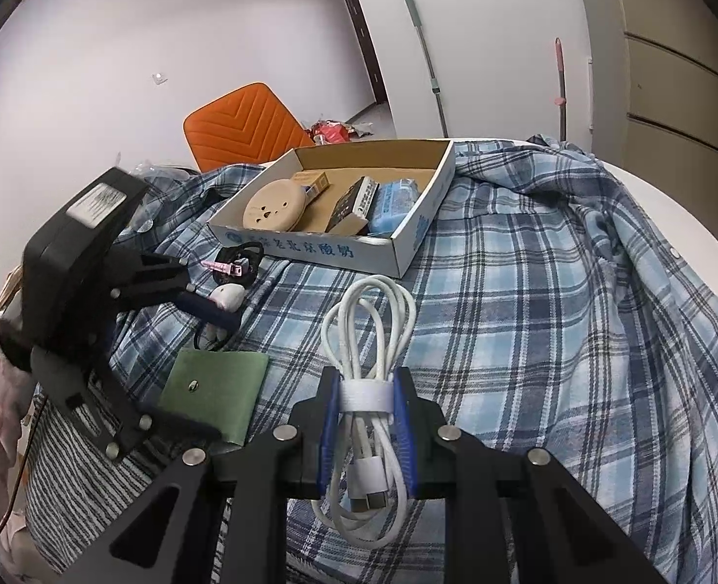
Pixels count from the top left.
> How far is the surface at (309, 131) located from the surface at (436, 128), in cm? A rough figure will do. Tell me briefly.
I get 155 centimetres.
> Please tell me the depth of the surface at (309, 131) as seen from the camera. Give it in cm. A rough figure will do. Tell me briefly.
239 centimetres from the camera.
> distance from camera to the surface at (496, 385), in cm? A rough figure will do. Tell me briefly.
About 15 centimetres from the camera.
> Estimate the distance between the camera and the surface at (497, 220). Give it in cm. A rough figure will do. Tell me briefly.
25 centimetres from the camera.
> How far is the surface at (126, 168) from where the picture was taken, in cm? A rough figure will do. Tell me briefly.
It's 123 centimetres away.
